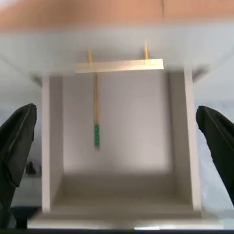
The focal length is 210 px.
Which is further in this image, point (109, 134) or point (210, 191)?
point (210, 191)

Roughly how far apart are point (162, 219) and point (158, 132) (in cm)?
23.4

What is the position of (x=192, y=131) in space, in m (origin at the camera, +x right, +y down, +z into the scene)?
(0.157, 0.029, 0.453)

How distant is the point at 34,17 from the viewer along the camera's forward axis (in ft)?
0.73

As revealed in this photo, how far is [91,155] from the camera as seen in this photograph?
59.2cm

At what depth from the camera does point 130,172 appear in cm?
59.3

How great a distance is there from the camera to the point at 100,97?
59.1 cm

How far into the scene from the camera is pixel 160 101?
59.3 cm

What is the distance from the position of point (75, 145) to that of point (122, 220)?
0.797 feet

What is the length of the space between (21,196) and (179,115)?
23.86 inches

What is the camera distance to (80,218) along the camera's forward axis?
439 millimetres

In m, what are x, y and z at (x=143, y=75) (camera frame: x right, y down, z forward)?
(0.072, -0.115, 0.596)

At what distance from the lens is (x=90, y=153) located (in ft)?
1.94

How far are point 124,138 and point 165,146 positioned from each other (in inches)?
4.56

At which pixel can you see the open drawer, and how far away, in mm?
[142, 149], 593 mm

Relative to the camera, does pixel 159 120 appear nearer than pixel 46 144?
No

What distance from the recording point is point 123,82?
0.59 metres

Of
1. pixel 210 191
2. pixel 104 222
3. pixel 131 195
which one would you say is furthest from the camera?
pixel 210 191
